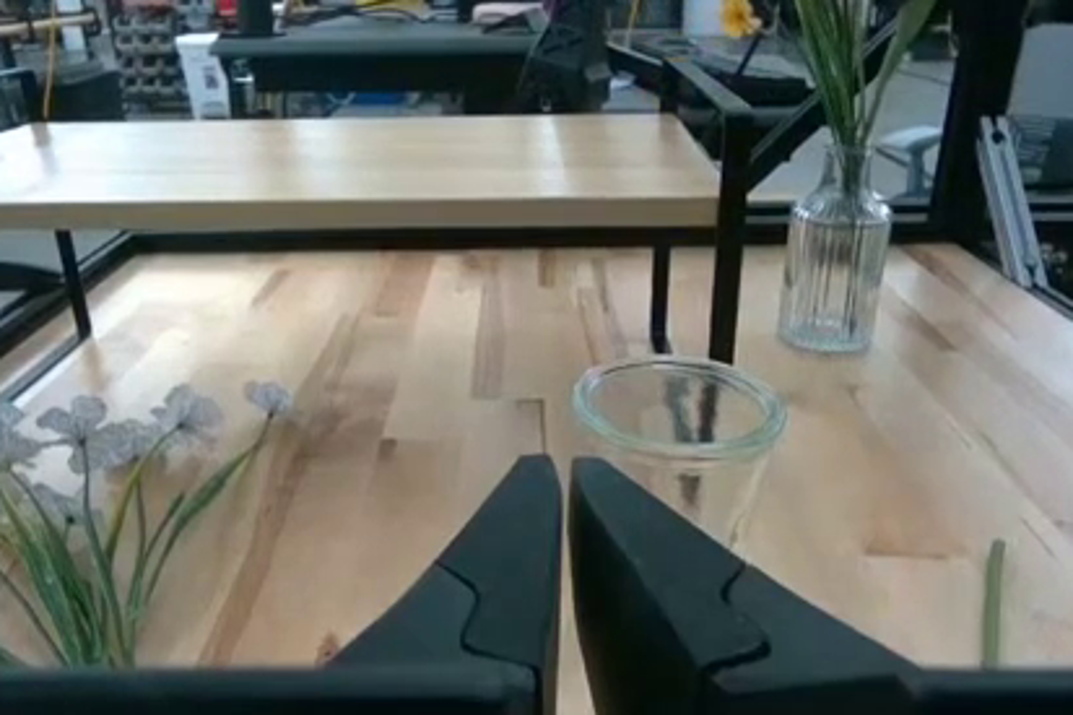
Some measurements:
Question: Okay, and how long is the vase near [840, 217] in mm? Tell me briefly.
Answer: Approximately 127mm.

Question: What's the vase near [840, 217]'s width in mm? Tell me briefly.
Answer: The vase near [840, 217]: about 61mm.

